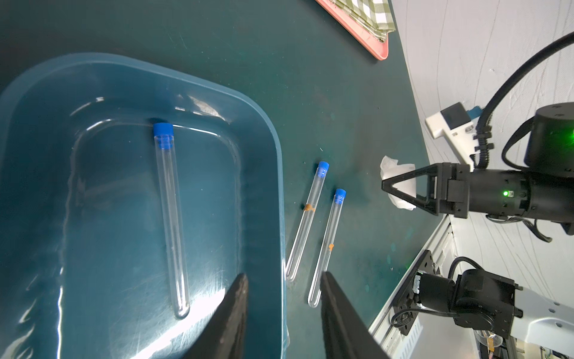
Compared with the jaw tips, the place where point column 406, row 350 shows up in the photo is lower.
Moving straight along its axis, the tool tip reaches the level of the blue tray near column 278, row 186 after 3.6 in.
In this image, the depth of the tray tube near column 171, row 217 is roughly 7.1 in.
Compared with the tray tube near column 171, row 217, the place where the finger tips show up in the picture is lower.
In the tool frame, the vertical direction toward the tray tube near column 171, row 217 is down.
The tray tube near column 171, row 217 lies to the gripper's left.
